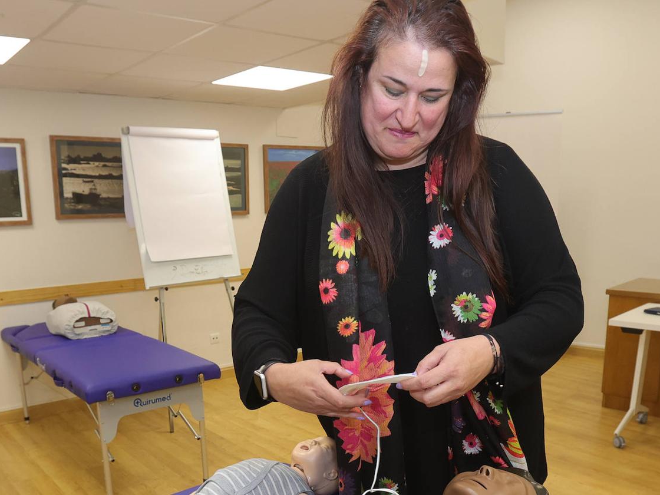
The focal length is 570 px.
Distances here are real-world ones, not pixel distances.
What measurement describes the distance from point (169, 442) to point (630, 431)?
9.02 feet

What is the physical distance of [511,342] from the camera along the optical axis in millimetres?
832

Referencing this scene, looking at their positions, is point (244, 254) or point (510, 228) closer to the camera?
point (510, 228)

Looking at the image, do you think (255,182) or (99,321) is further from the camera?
(255,182)

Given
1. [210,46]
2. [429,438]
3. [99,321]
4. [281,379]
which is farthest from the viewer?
[99,321]

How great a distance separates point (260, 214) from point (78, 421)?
6.85ft

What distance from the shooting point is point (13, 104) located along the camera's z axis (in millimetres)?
3637

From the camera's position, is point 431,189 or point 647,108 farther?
point 647,108

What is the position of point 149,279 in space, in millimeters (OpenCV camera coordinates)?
(-1086, 194, 3424)

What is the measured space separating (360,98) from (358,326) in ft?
1.25

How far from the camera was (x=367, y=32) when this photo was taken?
90cm

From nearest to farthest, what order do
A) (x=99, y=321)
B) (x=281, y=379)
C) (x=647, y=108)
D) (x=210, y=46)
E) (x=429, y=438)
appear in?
(x=281, y=379) < (x=429, y=438) < (x=210, y=46) < (x=99, y=321) < (x=647, y=108)

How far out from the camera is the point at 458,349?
801mm

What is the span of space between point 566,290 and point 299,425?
116 inches

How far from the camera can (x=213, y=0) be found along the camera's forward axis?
6.93 ft

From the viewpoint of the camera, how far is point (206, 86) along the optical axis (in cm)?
377

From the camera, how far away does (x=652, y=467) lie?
296cm

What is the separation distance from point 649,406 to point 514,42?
331 centimetres

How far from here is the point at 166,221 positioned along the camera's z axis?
3.55 meters

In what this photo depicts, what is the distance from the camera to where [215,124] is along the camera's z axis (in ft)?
14.7

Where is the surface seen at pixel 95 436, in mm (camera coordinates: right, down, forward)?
(-1459, 1173, 3522)

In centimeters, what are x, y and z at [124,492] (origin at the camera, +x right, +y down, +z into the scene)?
(-101, 120, 278)

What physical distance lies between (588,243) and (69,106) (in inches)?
166
